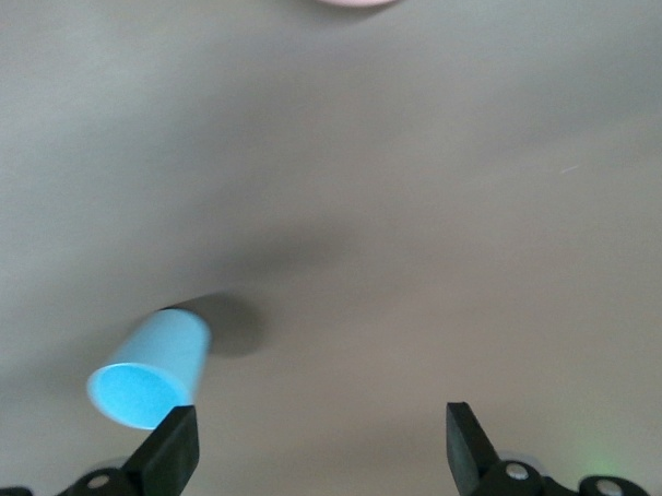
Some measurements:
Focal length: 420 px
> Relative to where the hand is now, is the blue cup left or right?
left
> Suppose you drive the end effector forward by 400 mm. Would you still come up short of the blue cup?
No
